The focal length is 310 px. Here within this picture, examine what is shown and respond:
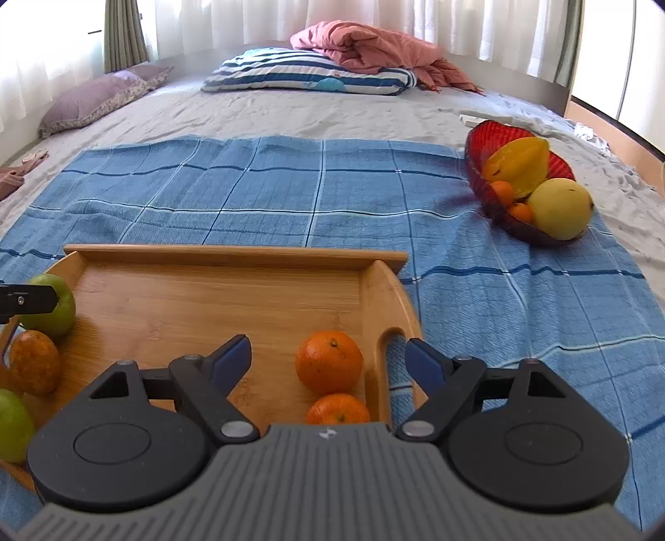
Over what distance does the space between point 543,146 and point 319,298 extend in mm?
361

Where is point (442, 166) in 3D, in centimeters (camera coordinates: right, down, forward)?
(17.7, -15.4, 44.4)

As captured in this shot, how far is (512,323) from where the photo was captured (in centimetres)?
23.1

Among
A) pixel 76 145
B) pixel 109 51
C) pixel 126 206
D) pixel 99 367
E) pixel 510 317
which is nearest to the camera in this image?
pixel 99 367

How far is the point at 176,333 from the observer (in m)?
0.219

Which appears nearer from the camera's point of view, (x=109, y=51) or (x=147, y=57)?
(x=109, y=51)

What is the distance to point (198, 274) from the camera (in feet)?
0.866

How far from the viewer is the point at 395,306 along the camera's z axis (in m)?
0.218

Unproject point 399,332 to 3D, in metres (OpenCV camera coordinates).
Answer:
(0.049, 0.046, 0.207)

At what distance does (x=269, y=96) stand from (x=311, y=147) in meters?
0.461

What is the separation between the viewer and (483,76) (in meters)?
1.183

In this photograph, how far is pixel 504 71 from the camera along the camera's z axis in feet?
3.736

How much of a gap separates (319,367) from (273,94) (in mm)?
855

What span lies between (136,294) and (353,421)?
218 mm

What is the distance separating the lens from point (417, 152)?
17.93 inches

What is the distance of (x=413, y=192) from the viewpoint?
1.261 ft

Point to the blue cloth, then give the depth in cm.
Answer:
(498, 300), 25.3 cm

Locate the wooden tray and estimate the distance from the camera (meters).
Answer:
[216, 254], 0.266 meters

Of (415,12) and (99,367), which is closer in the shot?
(99,367)
